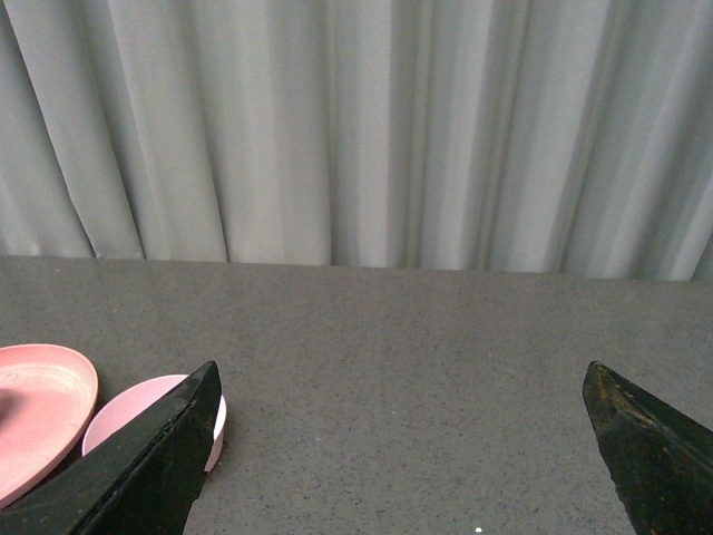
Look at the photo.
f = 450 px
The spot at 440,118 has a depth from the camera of 26in.
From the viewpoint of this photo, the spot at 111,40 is 23in away.
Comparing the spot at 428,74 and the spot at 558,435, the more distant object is the spot at 428,74.
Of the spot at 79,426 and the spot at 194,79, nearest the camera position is the spot at 79,426.
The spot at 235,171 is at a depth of 27in.
